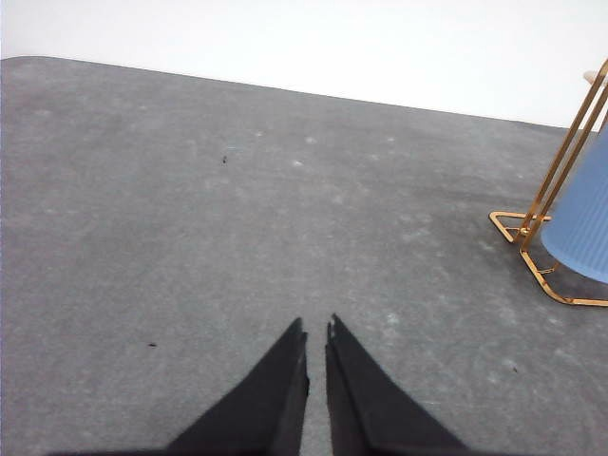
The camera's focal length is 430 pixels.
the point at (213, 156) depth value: 18.2 inches
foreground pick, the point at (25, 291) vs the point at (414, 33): the point at (25, 291)
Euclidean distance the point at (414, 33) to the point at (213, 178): 16.7 inches
